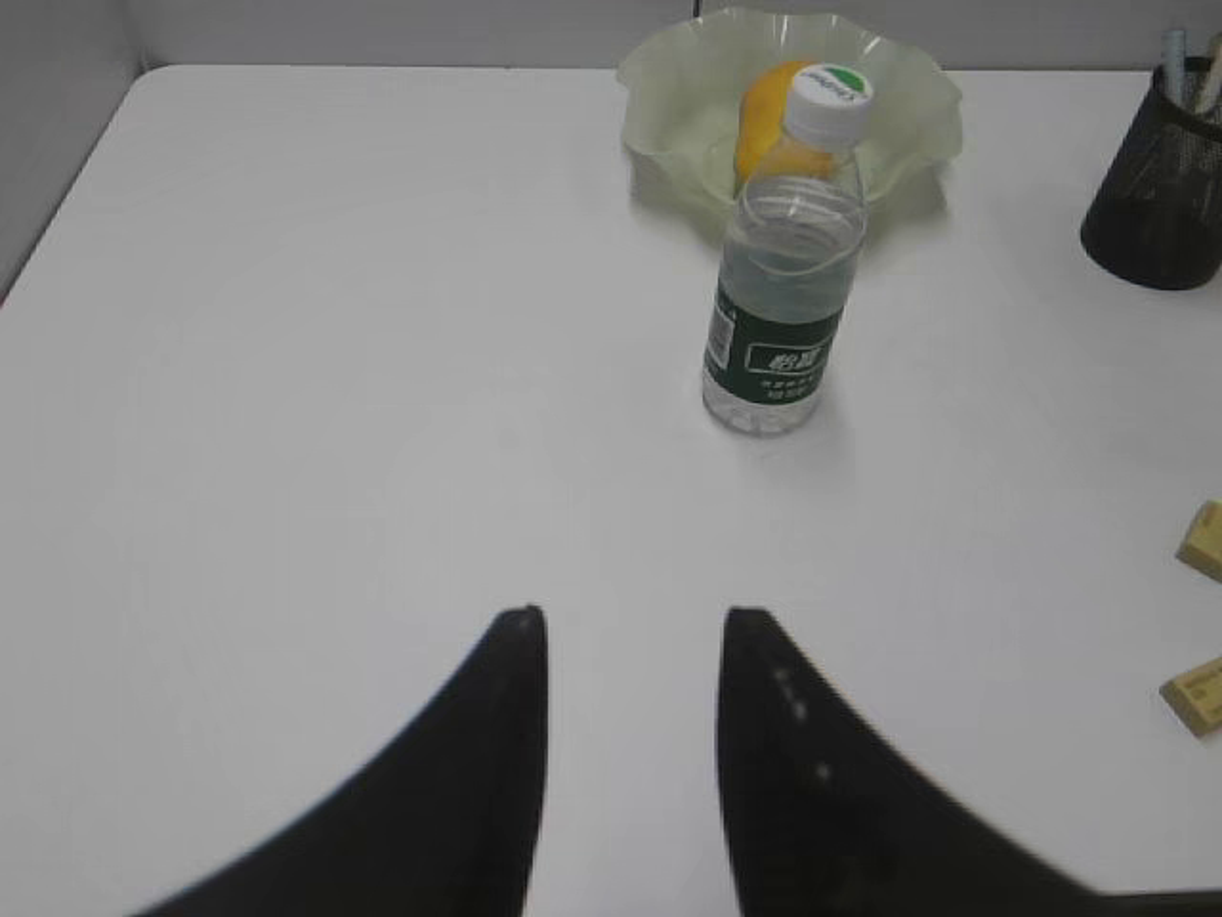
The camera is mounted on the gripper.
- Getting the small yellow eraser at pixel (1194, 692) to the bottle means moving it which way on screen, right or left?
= left
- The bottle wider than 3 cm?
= Yes
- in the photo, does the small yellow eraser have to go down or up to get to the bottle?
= up
